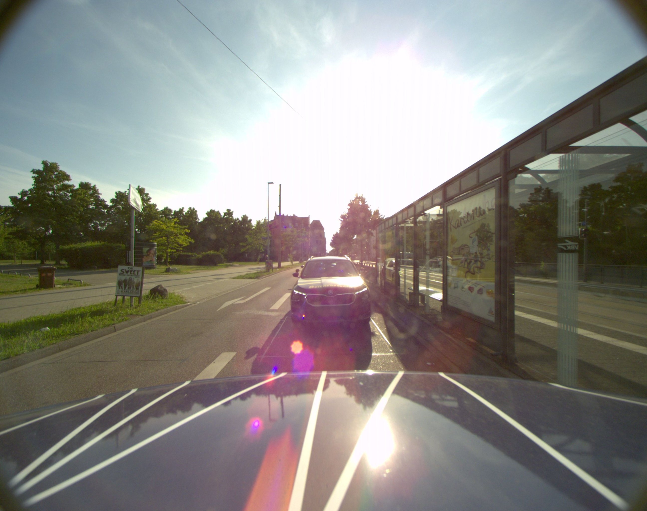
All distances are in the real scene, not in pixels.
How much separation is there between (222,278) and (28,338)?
1170cm

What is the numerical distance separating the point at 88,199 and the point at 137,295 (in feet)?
137

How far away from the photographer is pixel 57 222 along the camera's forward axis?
2897 centimetres

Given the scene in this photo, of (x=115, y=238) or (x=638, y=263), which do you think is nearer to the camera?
(x=638, y=263)

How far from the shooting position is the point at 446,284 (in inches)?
151

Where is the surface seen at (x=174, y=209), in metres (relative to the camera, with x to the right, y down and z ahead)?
(-29.81, -9.50, 44.96)

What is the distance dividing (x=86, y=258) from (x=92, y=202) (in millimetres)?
18798

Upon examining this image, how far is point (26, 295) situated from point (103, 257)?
17.8m

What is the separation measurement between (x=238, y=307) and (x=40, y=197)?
4122 cm

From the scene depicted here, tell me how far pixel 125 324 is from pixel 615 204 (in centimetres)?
3206

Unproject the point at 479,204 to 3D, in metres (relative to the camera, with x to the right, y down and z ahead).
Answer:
(2.08, -0.72, 3.05)

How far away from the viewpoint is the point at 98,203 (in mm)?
38309

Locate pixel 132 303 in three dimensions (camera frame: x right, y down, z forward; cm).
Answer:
(-546, 129, 647)

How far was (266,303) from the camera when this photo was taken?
27.4 ft

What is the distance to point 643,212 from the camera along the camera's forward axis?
1697cm

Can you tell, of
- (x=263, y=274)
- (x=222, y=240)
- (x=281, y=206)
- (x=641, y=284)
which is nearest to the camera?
(x=641, y=284)

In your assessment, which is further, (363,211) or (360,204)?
(360,204)

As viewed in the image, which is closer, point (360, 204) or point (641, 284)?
point (641, 284)

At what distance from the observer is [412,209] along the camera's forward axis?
17.8 ft

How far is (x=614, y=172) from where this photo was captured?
9.82ft

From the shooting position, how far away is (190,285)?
1223 cm

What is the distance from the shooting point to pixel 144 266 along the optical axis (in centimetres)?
2127

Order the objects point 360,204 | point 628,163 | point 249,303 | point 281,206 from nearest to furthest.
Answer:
point 628,163 → point 249,303 → point 360,204 → point 281,206
